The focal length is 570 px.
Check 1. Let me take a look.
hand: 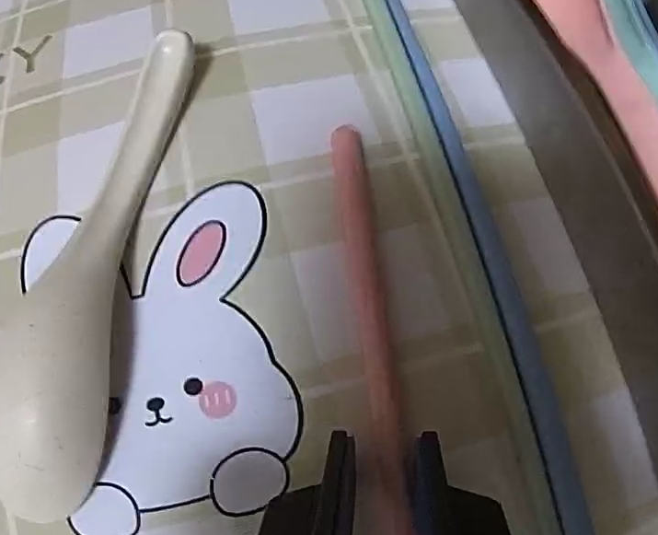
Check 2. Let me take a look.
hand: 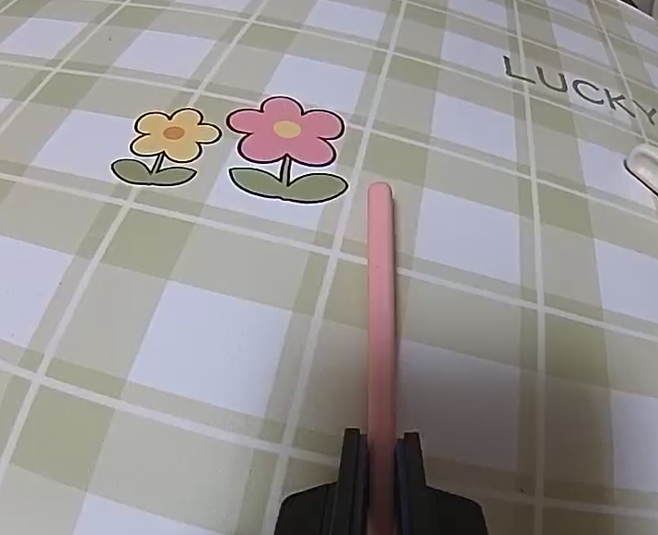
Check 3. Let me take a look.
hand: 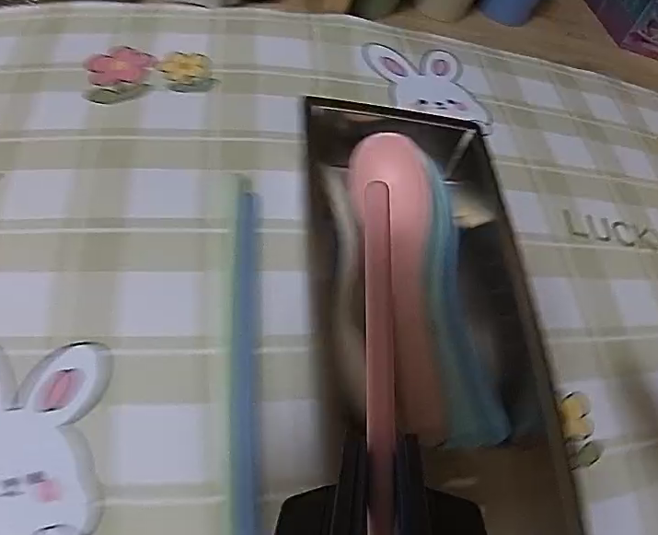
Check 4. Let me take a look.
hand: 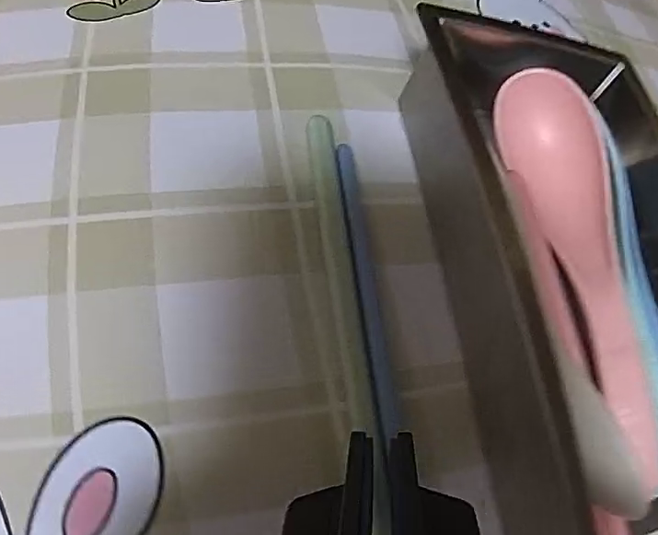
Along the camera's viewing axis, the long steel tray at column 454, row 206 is 6.2 inches out.
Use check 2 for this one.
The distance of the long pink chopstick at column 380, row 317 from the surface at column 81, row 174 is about 4.2 inches.
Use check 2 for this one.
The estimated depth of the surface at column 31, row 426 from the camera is 4.8 inches.
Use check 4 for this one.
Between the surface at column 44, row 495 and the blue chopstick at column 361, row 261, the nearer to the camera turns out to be the surface at column 44, row 495.
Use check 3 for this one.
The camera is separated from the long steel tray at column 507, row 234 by 9.8 inches.
